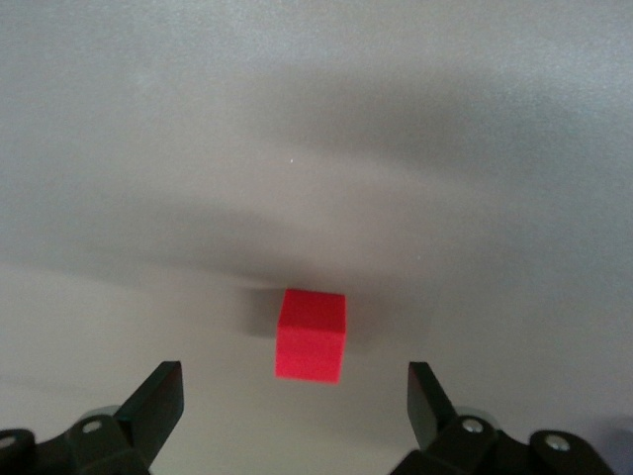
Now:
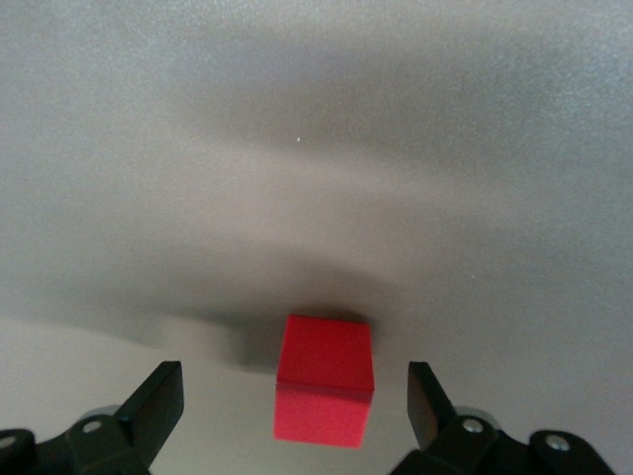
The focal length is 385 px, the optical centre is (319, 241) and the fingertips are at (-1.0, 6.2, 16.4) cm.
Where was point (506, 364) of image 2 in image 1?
[450, 330]
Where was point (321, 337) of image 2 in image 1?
[311, 302]
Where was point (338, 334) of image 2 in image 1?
[323, 301]
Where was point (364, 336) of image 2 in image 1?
[341, 303]
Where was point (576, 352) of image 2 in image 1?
[505, 322]
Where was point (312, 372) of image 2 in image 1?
[304, 323]
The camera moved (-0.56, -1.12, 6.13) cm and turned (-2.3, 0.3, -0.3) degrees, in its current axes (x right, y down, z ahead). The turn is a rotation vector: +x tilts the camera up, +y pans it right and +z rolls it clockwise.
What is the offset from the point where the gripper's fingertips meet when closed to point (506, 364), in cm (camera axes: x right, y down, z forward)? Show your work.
Match in image 1: (450, 330)
Lens distortion: small
Corrected for the turn = (450, 330) rotated by (2.3, -0.3, 0.3) degrees = (446, 314)
Shift in x = 446 - 506 = -60 px
Pixels from centre = 446 - 319 = 127 px
Depth = (focal length * move right - pixels from centre * move ahead) / shift = (385 * (-0.56) - 127 * 6.13) / (-60) = (-215.6 - 778.51) / (-60) = -994.11 / (-60) = 16.6 cm
Right of the camera ~ 8.2 cm
Down from the camera ~ 5.4 cm
Offset = (right, down, depth) - fingertips = (8.2, 5.4, 16.6) - (-1.0, 6.2, 16.4) = (9.2, -0.8, 0.2) cm
Between the fingers? no
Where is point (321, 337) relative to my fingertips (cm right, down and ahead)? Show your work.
Match in image 1: (311, 302)
Lens distortion: small
Corrected for the turn = (311, 302) rotated by (2.3, -0.3, 0.3) degrees = (309, 286)
Shift in y = 286 - 337 = -51 px
Pixels from centre = 286 - 241 = 45 px
Depth = (focal length * move down - pixels from centre * move ahead) / shift = (385 * (-1.12) - 45 * 6.13) / (-51) = (-431.2 - 275.85) / (-51) = -707.05 / (-51) = 13.9 cm
Right of the camera = (x - centre x) * depth / focal length = (321 - 319) * 13.9 / 385 = 0.1 cm
Down from the camera = (y - centre y) * depth / focal length = (337 - 241) * 13.9 / 385 = 3.5 cm
Offset = (right, down, depth) - fingertips = (0.1, 3.5, 13.9) - (-1.0, 6.2, 16.4) = (1.1, -2.7, -2.5) cm
Between the fingers? no
